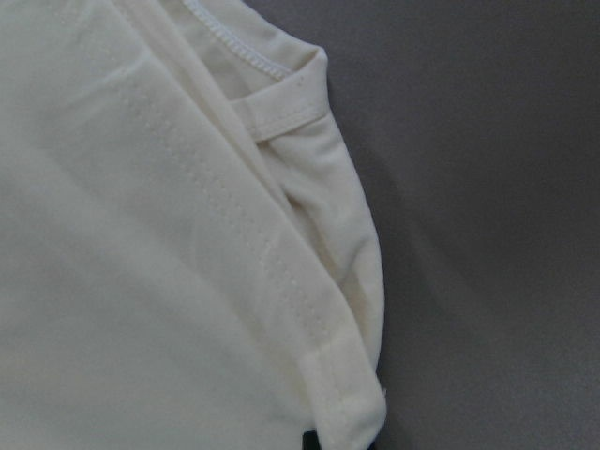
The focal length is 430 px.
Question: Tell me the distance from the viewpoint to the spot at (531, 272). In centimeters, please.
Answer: 16.1 cm

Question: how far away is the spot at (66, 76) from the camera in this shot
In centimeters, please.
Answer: 15.0 cm

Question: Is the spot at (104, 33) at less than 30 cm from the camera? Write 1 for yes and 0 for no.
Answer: 1

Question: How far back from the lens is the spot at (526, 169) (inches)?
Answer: 6.3 in

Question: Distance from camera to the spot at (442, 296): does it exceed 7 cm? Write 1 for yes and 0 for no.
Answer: 1

